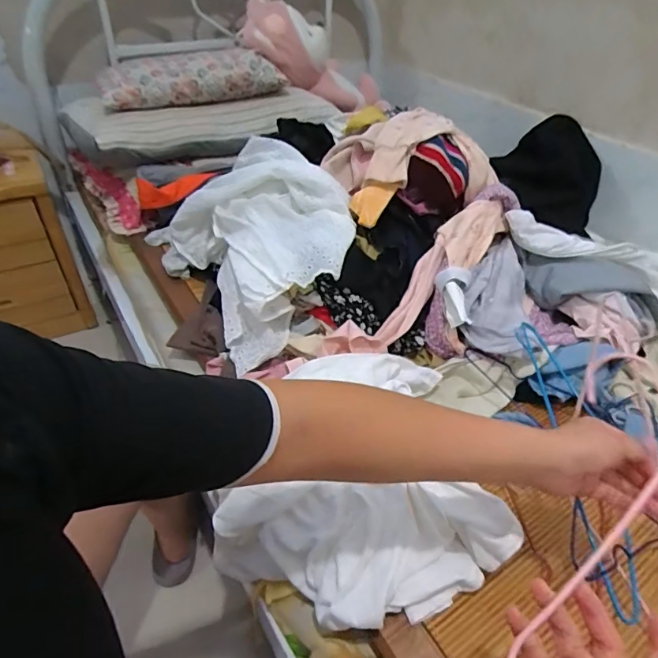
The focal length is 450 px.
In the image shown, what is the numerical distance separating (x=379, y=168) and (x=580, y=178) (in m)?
0.648

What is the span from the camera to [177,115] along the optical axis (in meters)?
1.129

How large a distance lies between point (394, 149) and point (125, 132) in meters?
0.651

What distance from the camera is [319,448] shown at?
34.4 cm

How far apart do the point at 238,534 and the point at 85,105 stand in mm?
1084

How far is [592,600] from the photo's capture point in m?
0.340

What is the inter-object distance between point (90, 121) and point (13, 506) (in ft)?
3.509

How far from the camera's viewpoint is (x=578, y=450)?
1.289 ft

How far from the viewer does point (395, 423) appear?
0.356 m

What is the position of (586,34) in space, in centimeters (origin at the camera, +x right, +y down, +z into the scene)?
(73.1, -83.6, 127.8)

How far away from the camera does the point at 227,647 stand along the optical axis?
2.730 feet

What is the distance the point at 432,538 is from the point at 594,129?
1.265 metres

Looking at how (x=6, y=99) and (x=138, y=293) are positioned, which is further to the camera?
(x=6, y=99)

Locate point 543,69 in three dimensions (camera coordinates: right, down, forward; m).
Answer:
(0.668, -0.808, 1.405)

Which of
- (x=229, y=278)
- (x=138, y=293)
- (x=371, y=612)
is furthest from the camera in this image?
(x=138, y=293)

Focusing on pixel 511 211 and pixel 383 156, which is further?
pixel 511 211

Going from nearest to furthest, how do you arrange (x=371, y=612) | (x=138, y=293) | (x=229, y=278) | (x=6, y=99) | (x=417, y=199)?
(x=371, y=612)
(x=229, y=278)
(x=417, y=199)
(x=138, y=293)
(x=6, y=99)

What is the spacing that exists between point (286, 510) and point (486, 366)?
1.309 ft

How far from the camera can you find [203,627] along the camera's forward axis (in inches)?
33.71

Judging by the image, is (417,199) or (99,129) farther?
(99,129)

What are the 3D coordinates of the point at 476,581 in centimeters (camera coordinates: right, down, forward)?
(16.5, 28.3, 50.4)

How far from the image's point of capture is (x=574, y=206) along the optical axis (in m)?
1.134

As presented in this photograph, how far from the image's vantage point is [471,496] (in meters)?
0.540
